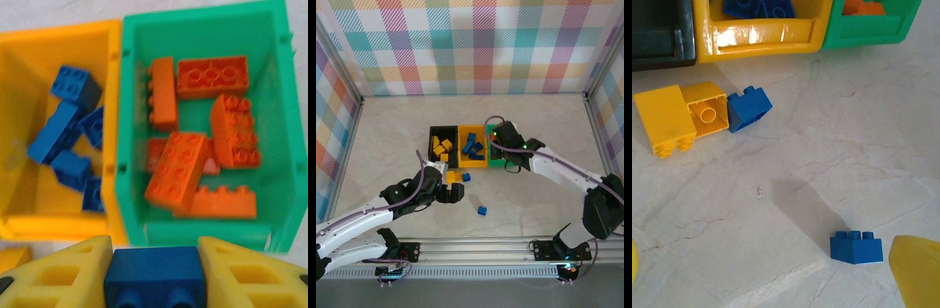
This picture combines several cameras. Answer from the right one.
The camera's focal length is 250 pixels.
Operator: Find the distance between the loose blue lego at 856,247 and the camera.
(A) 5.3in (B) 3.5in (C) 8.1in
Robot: C
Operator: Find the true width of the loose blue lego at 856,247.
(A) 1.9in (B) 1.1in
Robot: B
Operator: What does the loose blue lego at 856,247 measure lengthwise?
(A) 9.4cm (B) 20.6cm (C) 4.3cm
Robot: C
